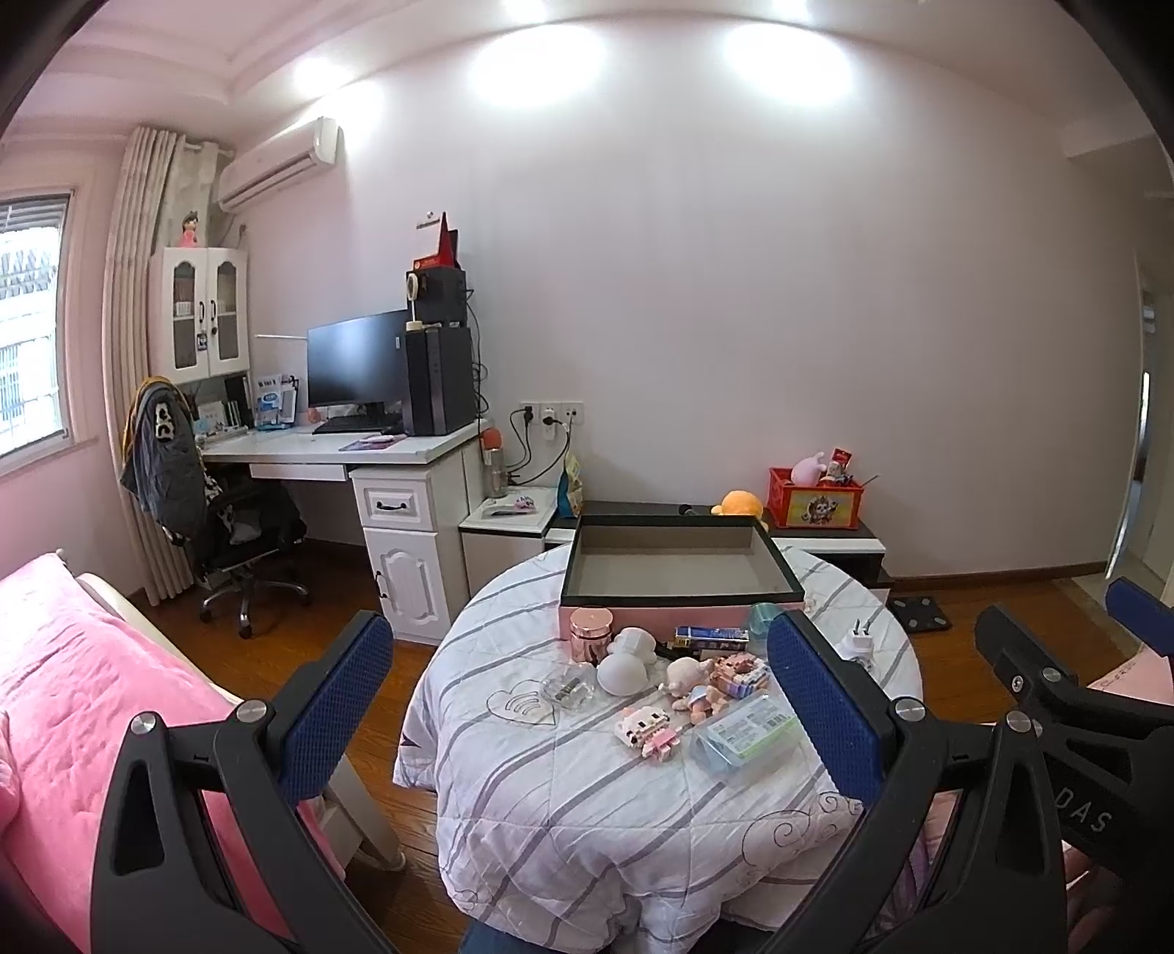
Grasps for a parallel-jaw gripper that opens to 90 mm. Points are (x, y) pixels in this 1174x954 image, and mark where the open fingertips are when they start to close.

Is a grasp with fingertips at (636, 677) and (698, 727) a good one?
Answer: No

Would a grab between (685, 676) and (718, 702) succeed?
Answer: No

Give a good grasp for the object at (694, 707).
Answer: [[660, 674], [727, 715]]

